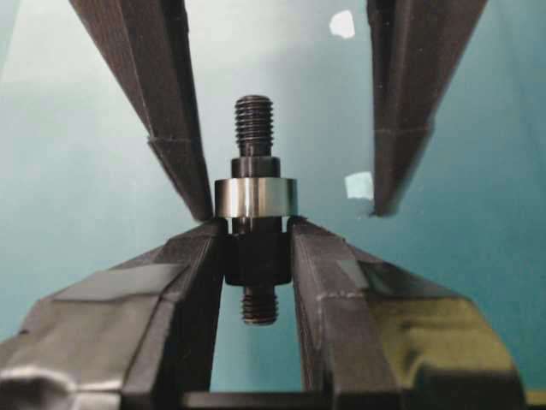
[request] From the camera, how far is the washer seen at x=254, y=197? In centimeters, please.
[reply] 15.4 centimeters
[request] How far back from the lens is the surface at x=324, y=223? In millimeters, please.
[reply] 234 millimeters
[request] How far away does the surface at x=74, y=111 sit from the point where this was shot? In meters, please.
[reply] 0.276 meters
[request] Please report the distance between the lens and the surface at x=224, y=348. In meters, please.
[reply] 0.220 meters
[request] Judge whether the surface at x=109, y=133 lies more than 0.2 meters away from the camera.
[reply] yes
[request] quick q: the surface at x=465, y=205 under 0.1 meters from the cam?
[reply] no
